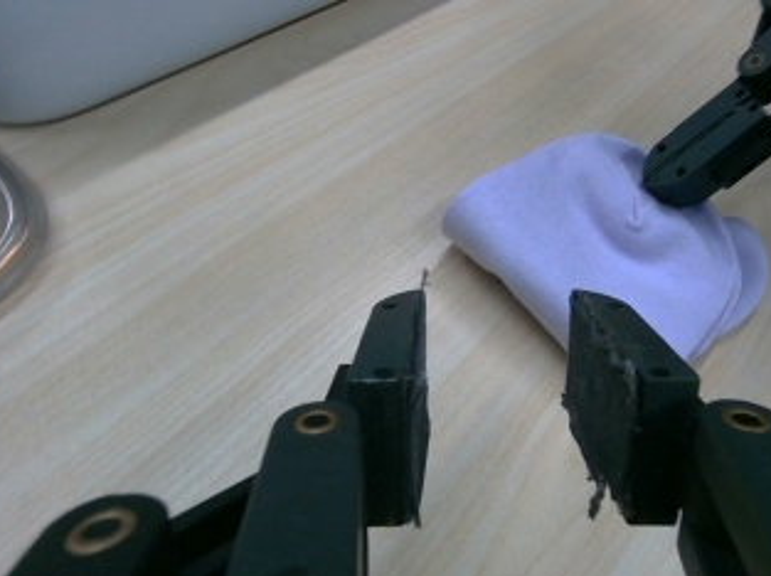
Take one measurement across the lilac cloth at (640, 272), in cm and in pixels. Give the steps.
Real size ~ 8.7 cm
Opposite edges: (521, 158), (712, 340)
Size in the image = sqrt((712 - 521)**2 + (340 - 158)**2) = 264 px
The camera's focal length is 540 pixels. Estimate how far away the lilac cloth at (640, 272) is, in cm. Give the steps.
Depth = focal length * real size / size in the image = 540 * 8.7 / 264 = 17.8 cm
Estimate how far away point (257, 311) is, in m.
0.16
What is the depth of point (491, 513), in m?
0.14
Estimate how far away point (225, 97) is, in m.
0.21
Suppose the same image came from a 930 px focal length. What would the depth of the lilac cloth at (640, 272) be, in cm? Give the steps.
Depth = focal length * real size / size in the image = 930 * 8.7 / 264 = 30.6 cm
